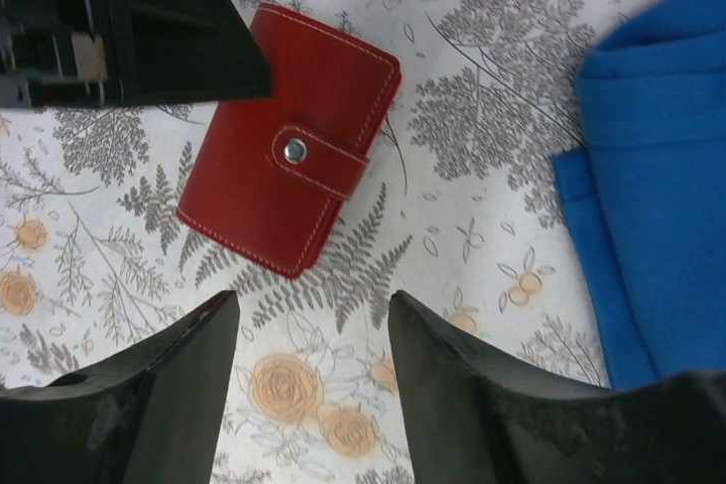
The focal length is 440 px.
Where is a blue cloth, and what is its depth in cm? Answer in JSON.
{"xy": [646, 184], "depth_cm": 15.8}
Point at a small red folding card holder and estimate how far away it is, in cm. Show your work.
Location: (281, 163)
Endpoints: (243, 255), (336, 29)
Size in pixels = √((336 - 243)² + (255 - 29)²) = 244 px
Physical size ≈ 10.3 cm
Distance = focal length × physical size / size in pixels = 440 × 10.3 / 244 = 18.6 cm
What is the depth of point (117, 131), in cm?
23.5
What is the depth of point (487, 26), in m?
0.191
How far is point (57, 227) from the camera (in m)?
0.251
